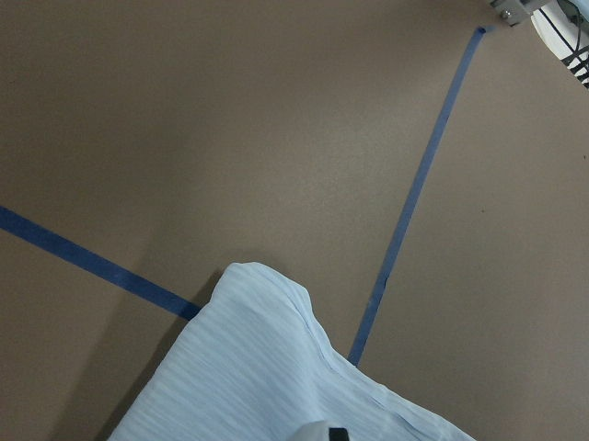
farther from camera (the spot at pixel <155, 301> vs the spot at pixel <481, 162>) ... spot at pixel <481, 162>
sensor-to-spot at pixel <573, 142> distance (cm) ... 45
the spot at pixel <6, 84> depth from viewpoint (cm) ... 23
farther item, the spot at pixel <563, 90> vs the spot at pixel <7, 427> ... spot at pixel <563, 90>
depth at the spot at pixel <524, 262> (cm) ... 39
